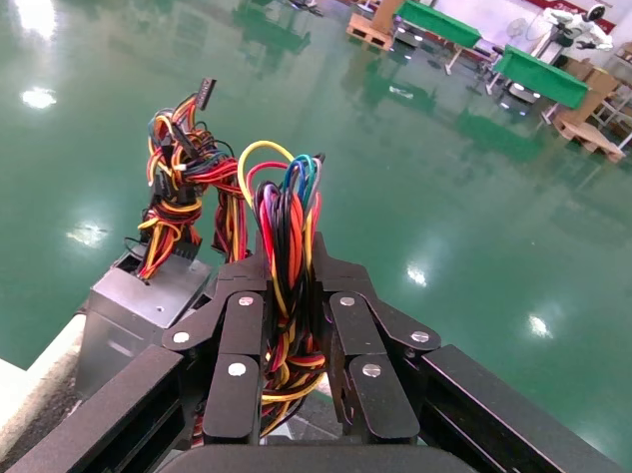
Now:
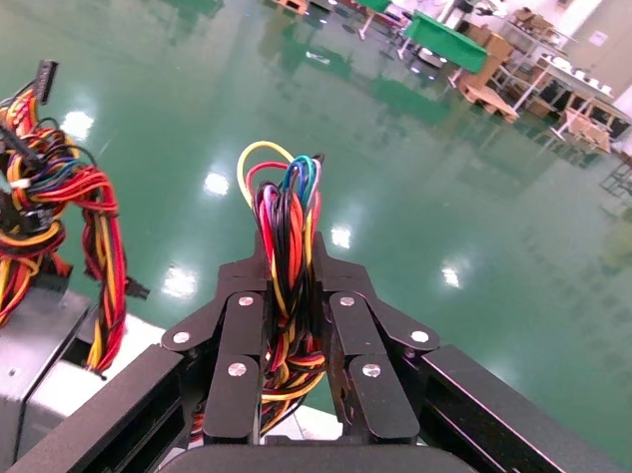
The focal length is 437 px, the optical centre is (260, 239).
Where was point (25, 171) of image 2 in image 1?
[184, 158]
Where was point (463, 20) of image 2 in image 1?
[561, 54]
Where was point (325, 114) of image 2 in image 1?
[407, 147]
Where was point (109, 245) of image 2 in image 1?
[236, 222]
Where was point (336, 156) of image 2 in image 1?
[417, 190]
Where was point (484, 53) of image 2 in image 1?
[585, 88]
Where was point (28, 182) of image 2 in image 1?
[185, 166]
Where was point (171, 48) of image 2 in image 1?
[259, 83]
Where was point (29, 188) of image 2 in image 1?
[185, 171]
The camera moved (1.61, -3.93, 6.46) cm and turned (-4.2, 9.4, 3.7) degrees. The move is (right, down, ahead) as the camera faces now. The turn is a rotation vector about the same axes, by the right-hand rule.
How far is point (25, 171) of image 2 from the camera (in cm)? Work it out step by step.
Same point in image 1: (184, 158)
Lens distortion: small
Corrected for the turn = (184, 158) rotated by (4.2, -9.4, -3.7) degrees = (99, 128)
Shift in x = 99 - 25 = 74 px
Pixels from centre = 99 - 260 = -161 px
Depth = (focal length * move right - pixels from centre * move ahead) / shift = (437 * 1.61 - (-161) * 6.46) / 74 = (703.57 - (-1040.06)) / 74 = 1743.63 / 74 = 23.6 cm
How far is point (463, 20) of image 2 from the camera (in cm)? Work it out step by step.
Same point in image 1: (561, 54)
Lens distortion: small
Corrected for the turn = (561, 54) rotated by (4.2, -9.4, -3.7) degrees = (461, 18)
Shift in x = 461 - 463 = -2 px, too small to triangulate
Depth by eye: about 477.8 cm
